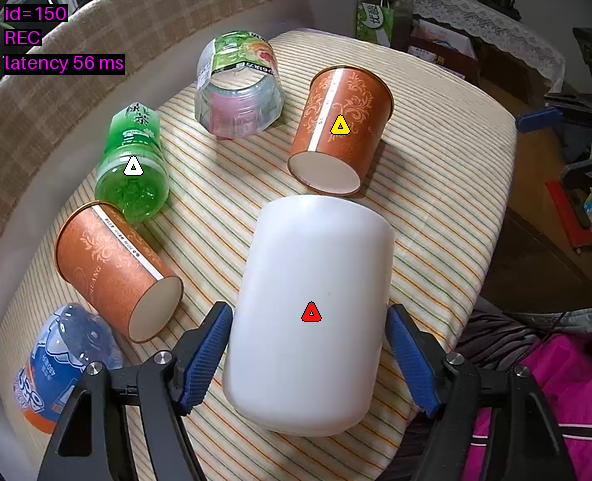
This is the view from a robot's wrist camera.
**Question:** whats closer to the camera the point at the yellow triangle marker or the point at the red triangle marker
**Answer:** The point at the red triangle marker is closest.

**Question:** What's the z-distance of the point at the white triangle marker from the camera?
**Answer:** 156 mm.

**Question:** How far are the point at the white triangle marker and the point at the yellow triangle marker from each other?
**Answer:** About 151 mm apart.

